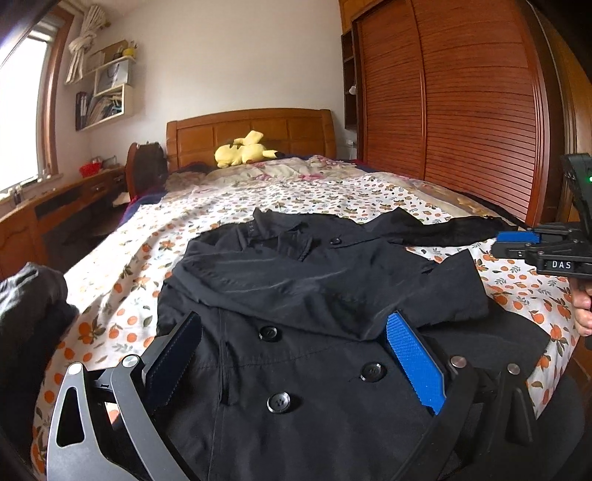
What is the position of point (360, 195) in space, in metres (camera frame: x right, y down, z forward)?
(0.272, -0.222, 0.901)

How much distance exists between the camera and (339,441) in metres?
0.135

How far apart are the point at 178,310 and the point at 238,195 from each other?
75.7 centimetres

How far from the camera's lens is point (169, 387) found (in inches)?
2.63

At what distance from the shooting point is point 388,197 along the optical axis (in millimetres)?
835

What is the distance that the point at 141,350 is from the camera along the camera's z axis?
241 millimetres

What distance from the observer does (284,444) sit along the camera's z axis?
0.454 ft

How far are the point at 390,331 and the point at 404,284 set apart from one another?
233mm

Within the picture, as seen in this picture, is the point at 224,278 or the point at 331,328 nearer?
the point at 331,328

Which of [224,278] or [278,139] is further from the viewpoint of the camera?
[278,139]

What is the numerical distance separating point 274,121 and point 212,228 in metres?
1.547

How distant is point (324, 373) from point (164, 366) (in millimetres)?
184

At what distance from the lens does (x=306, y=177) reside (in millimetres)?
1377

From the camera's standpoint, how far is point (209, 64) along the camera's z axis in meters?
1.428

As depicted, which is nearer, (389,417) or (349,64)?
(389,417)

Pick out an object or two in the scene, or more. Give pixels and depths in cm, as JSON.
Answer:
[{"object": "wooden headboard", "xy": [233, 128], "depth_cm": 168.7}, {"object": "black double-breasted coat", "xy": [296, 296], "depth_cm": 31.3}, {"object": "yellow plush toy", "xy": [244, 150], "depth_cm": 160.9}]

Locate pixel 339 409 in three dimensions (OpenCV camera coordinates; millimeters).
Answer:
(41, 146, 168)

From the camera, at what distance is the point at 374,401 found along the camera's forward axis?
166 mm
